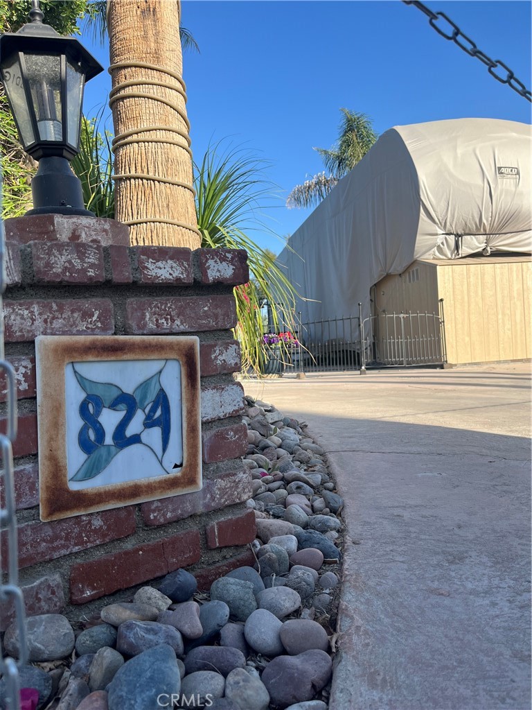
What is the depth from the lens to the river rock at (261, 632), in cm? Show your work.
Opposite edges: (263, 609), (263, 655)
Physical size parallel to the image plane ≈ 10.0 cm
Apparent size = 655 − 609 = 46 px
Focal length ≈ 550 px
Distance from the camera = focal length × physical size / apparent size = 550 × 10.0 / 46 = 119.6 cm
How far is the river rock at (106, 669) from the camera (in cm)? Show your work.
Opposite edges: (118, 652), (90, 690)
Physical size parallel to the image plane ≈ 9.1 cm
Apparent size = √((118 − 90)² + (690 − 652)²) = 47 px
Distance from the camera = focal length × physical size / apparent size = 550 × 9.1 / 47 = 106.5 cm
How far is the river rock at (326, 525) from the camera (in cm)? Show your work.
Opposite edges: (308, 522), (341, 527)
Physical size parallel to the image plane ≈ 11.0 cm
Apparent size = √((341 − 308)² + (527 − 522)²) = 33 px
Distance from the camera = focal length × physical size / apparent size = 550 × 11.0 / 33 = 183.3 cm
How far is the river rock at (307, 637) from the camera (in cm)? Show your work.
Opposite edges: (280, 637), (328, 637)
Physical size parallel to the image plane ≈ 10.3 cm
Apparent size = 328 − 280 = 48 px
Distance from the camera = focal length × physical size / apparent size = 550 × 10.3 / 48 = 118.0 cm
